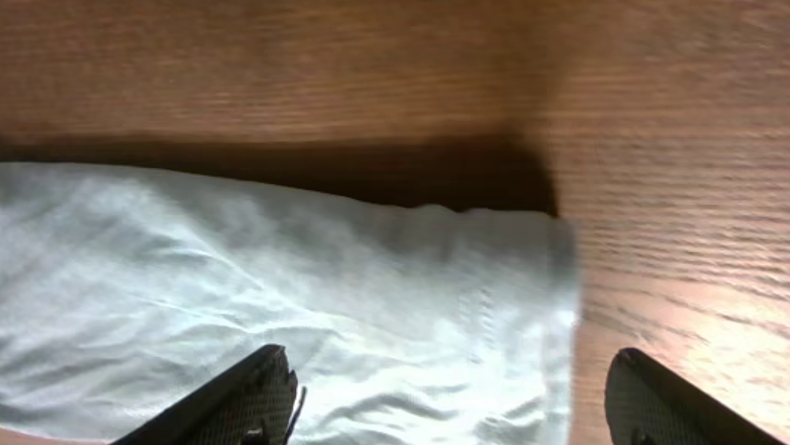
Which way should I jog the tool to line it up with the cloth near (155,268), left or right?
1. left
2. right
1
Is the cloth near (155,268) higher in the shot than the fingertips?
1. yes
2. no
1
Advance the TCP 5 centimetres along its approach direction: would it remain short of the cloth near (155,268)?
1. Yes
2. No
1
